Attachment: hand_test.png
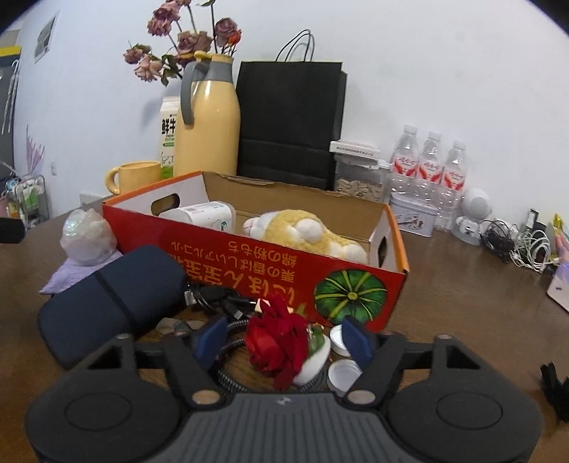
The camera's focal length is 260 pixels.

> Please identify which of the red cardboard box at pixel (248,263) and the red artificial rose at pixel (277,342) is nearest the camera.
The red artificial rose.
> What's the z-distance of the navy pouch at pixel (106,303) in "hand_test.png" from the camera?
167 millimeters.
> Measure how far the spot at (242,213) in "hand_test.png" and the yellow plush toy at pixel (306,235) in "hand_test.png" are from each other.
263 millimeters.
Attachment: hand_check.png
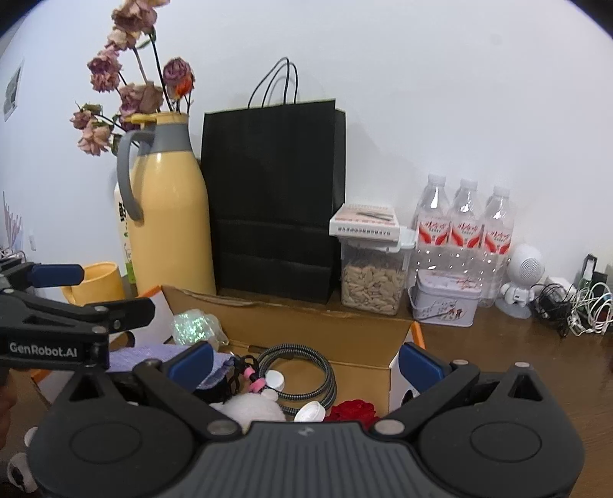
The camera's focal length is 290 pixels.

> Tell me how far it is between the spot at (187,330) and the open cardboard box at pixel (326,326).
154 millimeters.
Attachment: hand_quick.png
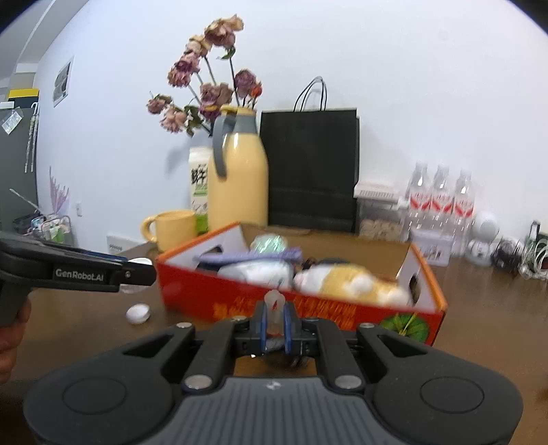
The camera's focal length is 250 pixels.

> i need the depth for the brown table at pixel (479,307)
308 millimeters.
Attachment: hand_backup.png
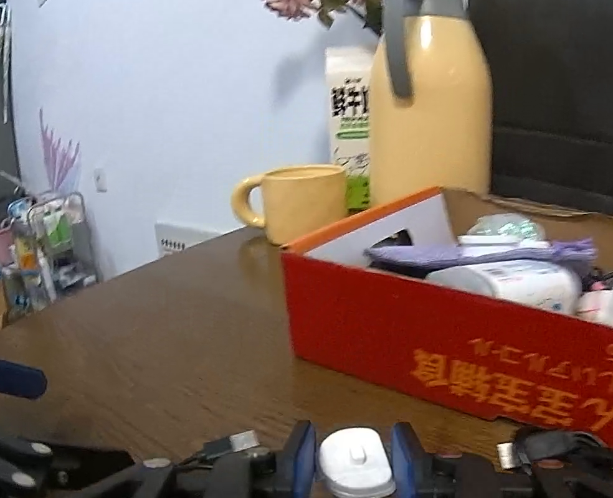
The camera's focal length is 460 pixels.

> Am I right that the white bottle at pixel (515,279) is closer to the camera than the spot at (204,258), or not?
Yep.
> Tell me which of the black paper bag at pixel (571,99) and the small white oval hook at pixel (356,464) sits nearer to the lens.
The small white oval hook.
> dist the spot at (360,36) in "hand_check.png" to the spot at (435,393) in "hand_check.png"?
590 millimeters.
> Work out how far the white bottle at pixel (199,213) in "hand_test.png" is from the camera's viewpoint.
261 millimeters.
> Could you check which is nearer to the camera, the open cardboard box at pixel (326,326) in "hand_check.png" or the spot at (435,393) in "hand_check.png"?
The spot at (435,393) in "hand_check.png".
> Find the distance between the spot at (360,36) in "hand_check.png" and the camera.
391 millimeters.
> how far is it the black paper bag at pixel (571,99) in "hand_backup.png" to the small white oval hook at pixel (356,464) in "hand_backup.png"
517 millimeters.
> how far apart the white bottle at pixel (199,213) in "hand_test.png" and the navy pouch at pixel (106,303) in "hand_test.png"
133 millimeters.
